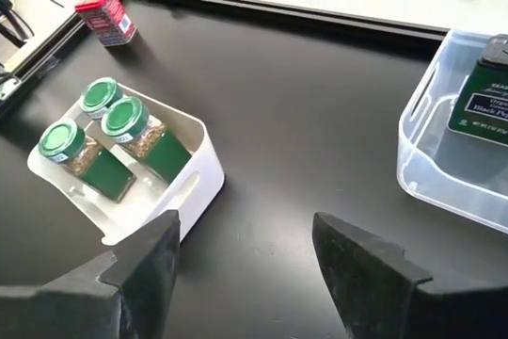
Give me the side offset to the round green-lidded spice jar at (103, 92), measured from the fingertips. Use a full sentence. The left/right gap between the gripper fingers and the round green-lidded spice jar at (103, 92) measures 12.6cm to the left.
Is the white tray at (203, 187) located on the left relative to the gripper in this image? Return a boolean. True
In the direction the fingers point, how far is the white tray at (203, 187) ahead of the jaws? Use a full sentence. Looking down the gripper's axis, the fingertips are behind the white tray at (203, 187) by 17.7cm.
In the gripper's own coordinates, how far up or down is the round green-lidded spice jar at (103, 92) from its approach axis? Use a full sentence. According to the wrist camera, the round green-lidded spice jar at (103, 92) sits relative to the claw's center line at 2.2cm up.
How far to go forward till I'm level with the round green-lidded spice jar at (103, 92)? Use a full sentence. Along the gripper's pointing direction, the round green-lidded spice jar at (103, 92) lies ahead of the fingertips by 21.4cm.
